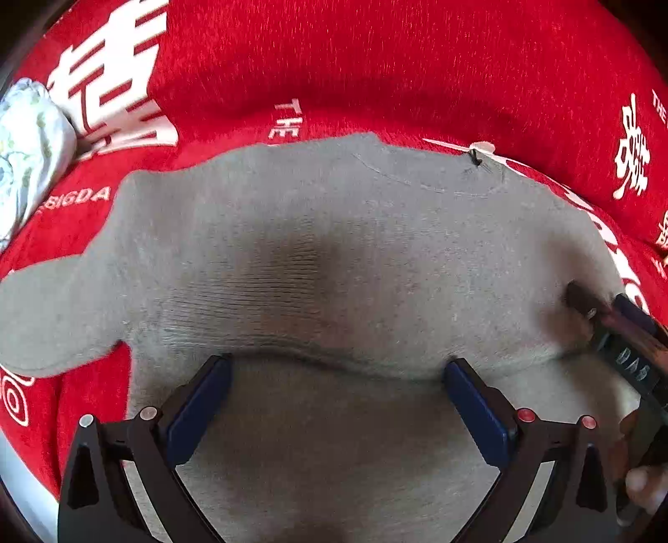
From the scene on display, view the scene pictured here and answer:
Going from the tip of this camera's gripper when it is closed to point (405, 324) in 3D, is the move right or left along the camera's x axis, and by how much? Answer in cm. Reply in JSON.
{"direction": "right", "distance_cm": 3.5}

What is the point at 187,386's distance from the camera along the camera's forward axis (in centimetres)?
8.0

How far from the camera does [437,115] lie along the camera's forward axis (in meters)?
0.241

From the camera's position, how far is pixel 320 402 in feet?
0.350

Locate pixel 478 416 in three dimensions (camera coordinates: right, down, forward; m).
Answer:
(0.051, 0.047, 0.075)

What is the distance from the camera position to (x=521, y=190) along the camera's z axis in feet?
0.694

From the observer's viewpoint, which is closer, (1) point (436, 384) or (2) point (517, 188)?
(1) point (436, 384)

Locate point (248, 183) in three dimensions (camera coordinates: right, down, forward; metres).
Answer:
(-0.067, -0.076, 0.171)

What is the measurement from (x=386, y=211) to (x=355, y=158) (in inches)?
2.79

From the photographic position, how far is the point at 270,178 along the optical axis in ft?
0.579

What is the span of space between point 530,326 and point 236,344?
0.176 metres

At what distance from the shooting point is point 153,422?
2.29 inches

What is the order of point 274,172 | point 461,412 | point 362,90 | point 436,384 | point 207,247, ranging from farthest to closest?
point 362,90 > point 274,172 > point 207,247 > point 436,384 > point 461,412

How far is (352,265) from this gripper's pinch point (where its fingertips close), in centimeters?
4.9

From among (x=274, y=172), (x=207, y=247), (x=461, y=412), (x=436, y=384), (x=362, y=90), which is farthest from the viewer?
(x=362, y=90)

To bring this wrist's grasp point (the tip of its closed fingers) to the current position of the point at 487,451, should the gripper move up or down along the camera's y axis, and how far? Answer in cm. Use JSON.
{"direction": "down", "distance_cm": 2.1}

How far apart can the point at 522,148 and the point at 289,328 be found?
1.220 ft

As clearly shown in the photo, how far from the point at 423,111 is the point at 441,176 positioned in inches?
4.50

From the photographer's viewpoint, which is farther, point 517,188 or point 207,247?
point 517,188

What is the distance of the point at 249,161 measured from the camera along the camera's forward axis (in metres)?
0.186

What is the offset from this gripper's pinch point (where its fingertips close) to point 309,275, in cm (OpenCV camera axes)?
(-1.5, -4.1, 0.6)

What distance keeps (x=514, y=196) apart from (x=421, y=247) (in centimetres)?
14.9

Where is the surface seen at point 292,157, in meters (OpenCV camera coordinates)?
(-0.038, -0.108, 0.194)

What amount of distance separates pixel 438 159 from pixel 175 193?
0.793 ft

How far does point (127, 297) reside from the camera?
0.374 feet

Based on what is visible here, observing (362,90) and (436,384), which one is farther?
(362,90)

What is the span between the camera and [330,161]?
0.195 meters
